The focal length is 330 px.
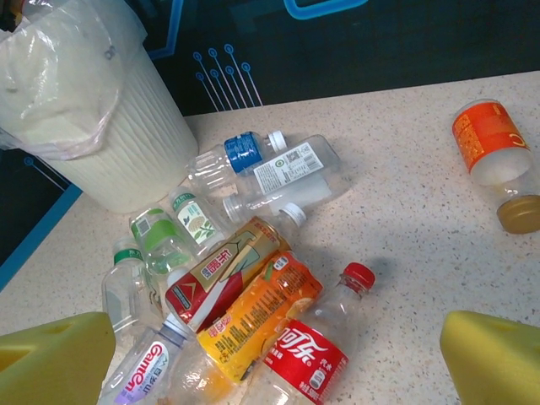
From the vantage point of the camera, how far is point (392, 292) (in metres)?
0.335

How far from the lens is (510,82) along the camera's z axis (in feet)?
1.518

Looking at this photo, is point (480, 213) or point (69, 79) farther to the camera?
point (69, 79)

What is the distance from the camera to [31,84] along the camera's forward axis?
0.391m

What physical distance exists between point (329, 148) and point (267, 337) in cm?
24.6

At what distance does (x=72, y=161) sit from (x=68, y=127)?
2.49 inches

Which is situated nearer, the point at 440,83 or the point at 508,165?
the point at 508,165

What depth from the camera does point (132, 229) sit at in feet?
1.534

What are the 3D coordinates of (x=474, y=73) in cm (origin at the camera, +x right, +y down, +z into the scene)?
(30.4, -19.7, 48.8)

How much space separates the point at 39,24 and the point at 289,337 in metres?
0.427

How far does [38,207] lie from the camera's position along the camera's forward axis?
28.27 inches

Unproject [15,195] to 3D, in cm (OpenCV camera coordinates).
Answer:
(-53.1, -2.2, 67.8)

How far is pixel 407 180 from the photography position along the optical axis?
41.8 cm

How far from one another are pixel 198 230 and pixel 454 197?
1.004ft

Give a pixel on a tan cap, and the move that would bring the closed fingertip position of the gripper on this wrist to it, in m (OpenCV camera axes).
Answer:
[520,215], offset (0.226, -0.026, 0.206)

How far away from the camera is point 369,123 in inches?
20.27

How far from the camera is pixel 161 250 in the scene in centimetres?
42.0

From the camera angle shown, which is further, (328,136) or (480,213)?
(328,136)
